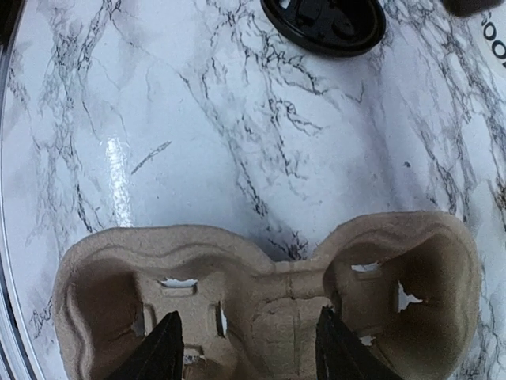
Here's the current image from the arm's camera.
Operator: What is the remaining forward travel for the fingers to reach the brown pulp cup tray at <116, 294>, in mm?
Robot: 26mm
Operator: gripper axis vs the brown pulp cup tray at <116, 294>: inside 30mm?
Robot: no
